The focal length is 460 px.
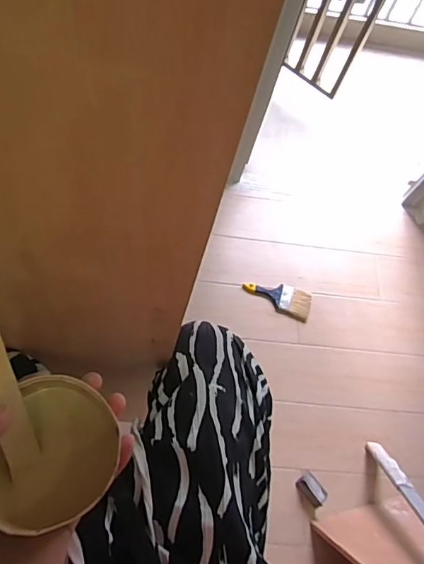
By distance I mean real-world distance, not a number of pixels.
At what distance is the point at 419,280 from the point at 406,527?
0.801 metres

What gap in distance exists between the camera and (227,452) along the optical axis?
0.574 meters

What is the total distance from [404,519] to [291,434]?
0.353m

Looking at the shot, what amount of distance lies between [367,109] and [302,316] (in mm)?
931

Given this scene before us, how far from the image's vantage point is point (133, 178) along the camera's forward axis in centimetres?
26.7

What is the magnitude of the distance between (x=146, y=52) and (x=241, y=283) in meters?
1.418

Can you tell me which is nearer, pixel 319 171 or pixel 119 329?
pixel 119 329

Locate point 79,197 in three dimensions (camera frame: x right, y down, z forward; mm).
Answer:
(-85, -54, 285)

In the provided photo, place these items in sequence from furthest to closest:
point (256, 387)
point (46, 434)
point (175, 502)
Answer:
point (256, 387) > point (175, 502) > point (46, 434)

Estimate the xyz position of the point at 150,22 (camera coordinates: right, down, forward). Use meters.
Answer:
(-0.025, -0.104, 0.174)

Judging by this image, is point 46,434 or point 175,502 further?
point 175,502

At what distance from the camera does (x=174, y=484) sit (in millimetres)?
558

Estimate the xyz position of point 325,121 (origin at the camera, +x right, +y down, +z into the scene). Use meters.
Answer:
(0.490, -0.696, 1.938)

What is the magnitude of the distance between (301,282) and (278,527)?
767 mm

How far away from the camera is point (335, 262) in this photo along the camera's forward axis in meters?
1.700

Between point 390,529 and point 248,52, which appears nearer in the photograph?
point 248,52

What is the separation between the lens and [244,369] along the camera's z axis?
2.156ft

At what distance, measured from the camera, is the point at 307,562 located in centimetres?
130.5

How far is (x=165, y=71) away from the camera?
19.5 cm

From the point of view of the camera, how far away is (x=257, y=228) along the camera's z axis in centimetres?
173.9

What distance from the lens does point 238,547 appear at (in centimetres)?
52.3

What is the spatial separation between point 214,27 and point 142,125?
0.067 meters

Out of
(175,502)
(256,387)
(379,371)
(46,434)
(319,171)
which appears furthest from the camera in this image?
(319,171)
